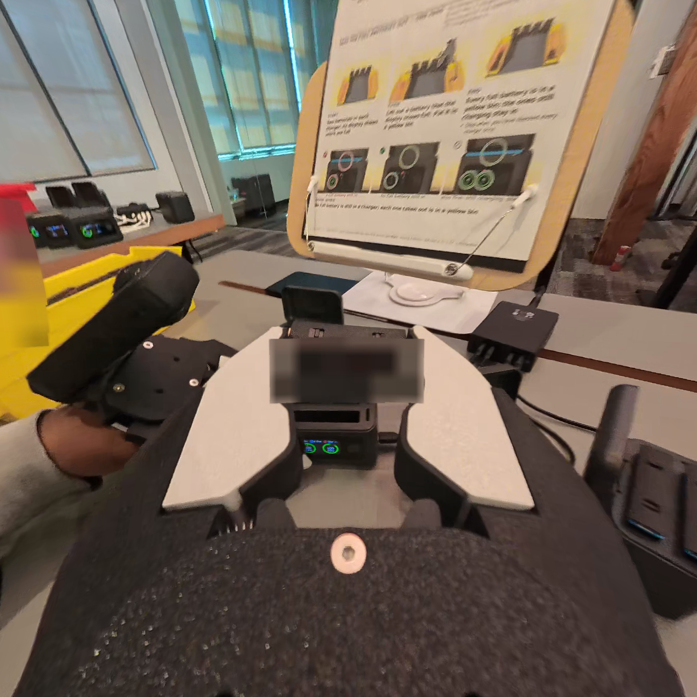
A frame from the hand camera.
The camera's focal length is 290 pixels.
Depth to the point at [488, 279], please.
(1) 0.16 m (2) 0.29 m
(2)
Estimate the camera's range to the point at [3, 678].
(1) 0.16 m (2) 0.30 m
(1)
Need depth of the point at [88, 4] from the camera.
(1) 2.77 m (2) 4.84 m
(1)
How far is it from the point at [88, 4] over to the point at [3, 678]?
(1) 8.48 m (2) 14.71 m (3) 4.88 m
(3)
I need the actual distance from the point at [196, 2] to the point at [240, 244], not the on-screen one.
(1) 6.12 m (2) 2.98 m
(2)
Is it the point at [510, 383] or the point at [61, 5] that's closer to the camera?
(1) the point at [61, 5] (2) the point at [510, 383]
(2)
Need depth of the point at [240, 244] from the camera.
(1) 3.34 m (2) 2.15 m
(1)
